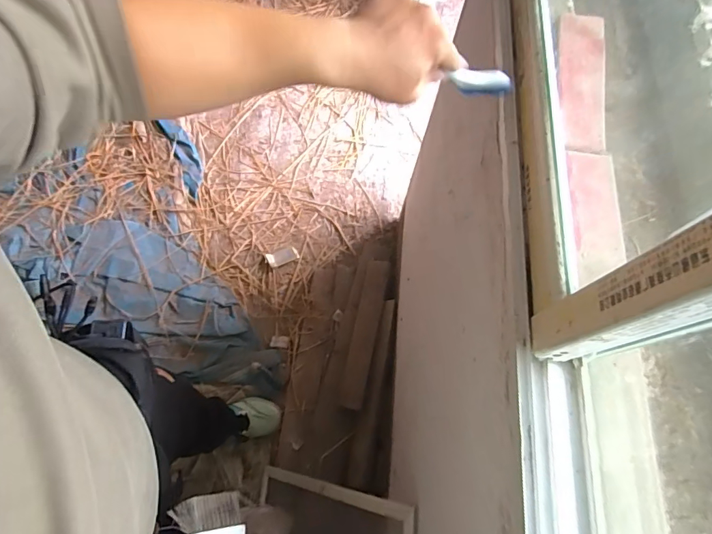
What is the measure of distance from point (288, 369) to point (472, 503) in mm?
654

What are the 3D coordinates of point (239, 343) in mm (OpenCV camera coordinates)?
(-379, 246, 1384)

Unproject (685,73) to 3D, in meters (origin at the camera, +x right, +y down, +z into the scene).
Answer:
(1.386, -0.815, 1.804)

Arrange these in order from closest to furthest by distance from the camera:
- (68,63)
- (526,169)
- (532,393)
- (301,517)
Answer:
1. (68,63)
2. (532,393)
3. (526,169)
4. (301,517)

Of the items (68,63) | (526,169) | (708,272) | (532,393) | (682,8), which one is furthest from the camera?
(682,8)

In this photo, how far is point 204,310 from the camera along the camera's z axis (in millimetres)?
1413

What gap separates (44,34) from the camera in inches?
10.84

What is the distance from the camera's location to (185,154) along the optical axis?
1.602m

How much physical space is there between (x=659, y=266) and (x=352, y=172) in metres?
1.445

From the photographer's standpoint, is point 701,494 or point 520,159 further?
point 701,494

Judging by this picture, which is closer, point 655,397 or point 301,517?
point 301,517

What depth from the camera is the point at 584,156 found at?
0.523m

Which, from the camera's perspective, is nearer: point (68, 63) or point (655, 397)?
point (68, 63)

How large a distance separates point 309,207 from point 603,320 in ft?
4.396

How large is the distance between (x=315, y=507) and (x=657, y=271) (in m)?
1.174

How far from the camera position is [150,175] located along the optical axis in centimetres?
158.0

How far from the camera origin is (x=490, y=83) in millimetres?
472

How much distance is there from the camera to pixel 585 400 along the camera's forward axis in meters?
0.410

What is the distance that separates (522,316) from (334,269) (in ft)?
3.567

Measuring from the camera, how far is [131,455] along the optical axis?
1.379ft

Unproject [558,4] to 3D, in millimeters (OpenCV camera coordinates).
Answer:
(307, -398, 643)

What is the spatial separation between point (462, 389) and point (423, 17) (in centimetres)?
87.1

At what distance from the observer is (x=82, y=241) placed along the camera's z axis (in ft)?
4.832
